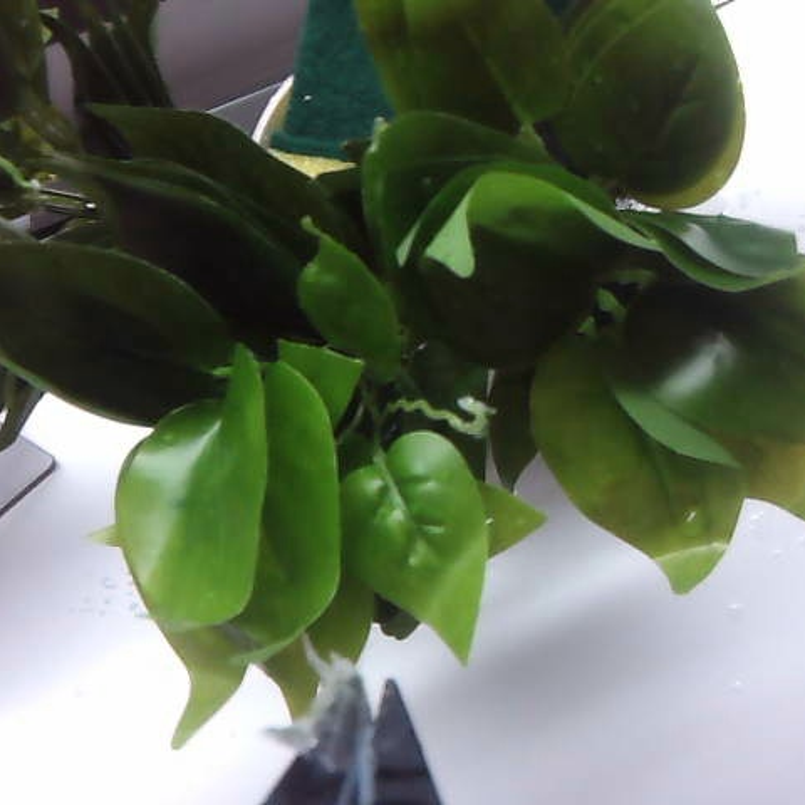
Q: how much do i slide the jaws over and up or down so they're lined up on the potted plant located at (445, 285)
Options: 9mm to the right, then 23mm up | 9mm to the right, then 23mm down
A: 9mm to the right, then 23mm up
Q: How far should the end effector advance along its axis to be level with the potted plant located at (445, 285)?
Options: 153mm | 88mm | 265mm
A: 88mm
